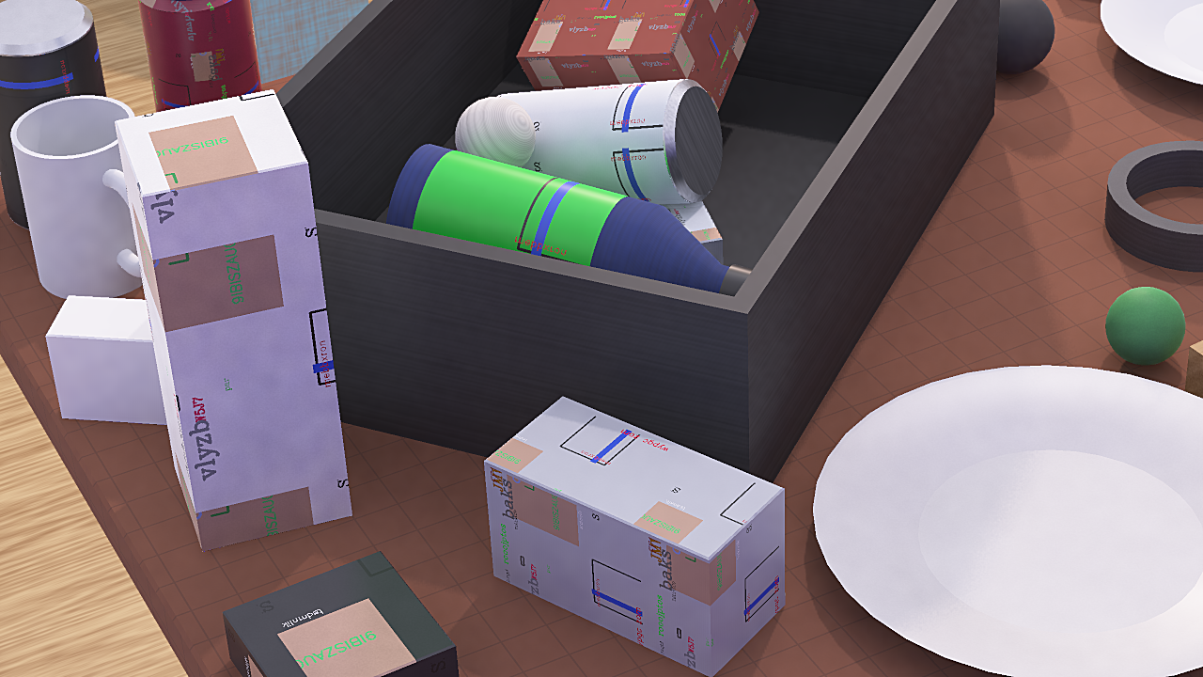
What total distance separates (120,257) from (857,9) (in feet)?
1.47

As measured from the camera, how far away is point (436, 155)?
134.6 cm

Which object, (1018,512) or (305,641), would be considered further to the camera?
(1018,512)

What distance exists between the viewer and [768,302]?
1.20 m

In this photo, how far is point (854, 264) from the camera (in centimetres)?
131.8

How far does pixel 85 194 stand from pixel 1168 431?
0.57m

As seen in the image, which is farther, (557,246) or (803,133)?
(803,133)

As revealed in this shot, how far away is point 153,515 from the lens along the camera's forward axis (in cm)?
126.1

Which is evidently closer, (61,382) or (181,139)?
(181,139)

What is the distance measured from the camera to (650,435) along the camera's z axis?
1.18m

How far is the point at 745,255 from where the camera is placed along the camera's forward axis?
55.85 inches

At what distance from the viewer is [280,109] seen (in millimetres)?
1176

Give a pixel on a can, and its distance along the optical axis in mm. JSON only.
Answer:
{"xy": [629, 138], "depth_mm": 1374}

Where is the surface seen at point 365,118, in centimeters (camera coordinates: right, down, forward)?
(-12.9, -12.0, 142.5)

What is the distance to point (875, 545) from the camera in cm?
120.3

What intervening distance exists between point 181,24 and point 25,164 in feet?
0.50

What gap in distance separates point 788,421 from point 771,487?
12.0 cm

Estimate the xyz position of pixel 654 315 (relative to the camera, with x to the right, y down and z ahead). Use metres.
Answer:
(0.024, -0.011, 1.192)
